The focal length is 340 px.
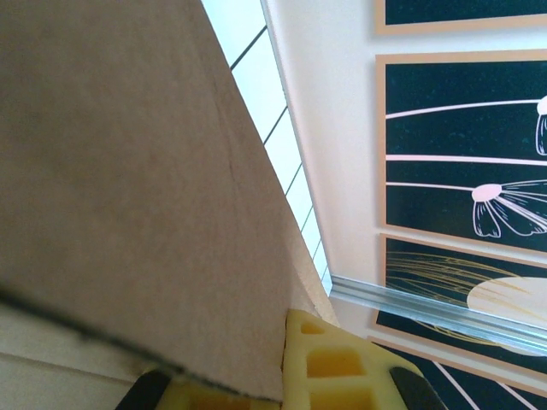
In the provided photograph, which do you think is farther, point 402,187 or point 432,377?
point 432,377

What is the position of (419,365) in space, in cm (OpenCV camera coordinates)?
(31.1, 33.4, 70.8)

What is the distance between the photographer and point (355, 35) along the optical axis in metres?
0.363

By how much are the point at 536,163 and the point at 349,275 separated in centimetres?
48.7

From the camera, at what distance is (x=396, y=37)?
0.350 metres

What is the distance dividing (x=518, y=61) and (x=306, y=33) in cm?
21.4

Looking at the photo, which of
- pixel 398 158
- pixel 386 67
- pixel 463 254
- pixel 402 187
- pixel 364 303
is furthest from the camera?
pixel 364 303

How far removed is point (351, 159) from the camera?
511mm

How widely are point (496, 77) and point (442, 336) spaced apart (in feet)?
1.921

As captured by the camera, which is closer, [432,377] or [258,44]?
[258,44]

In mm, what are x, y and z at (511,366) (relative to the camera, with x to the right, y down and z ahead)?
(476, 318, 665)

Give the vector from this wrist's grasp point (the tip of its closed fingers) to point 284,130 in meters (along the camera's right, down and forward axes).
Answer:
(0.014, -0.131, 0.335)

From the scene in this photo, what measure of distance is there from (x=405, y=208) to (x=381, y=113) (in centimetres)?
19.1

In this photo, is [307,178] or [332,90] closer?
[332,90]

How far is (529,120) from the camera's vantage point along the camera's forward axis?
0.363 metres

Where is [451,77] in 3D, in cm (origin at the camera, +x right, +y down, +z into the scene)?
(19.3, -13.9, 35.9)

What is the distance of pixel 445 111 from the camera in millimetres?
393

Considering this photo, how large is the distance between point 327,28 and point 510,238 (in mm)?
414

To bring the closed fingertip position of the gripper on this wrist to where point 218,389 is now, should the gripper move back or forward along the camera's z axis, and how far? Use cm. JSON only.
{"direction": "back", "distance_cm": 3.6}

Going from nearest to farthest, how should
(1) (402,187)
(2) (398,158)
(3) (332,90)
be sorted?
(3) (332,90), (2) (398,158), (1) (402,187)

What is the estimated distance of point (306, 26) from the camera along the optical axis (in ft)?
1.227

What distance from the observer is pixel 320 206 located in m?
0.636

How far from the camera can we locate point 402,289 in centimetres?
77.1

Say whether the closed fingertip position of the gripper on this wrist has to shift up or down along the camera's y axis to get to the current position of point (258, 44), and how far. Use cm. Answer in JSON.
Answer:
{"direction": "up", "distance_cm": 20.0}

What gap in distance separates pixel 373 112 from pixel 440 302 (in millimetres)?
514

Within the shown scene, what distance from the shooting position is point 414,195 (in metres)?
0.522

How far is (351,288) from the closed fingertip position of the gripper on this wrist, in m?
0.775
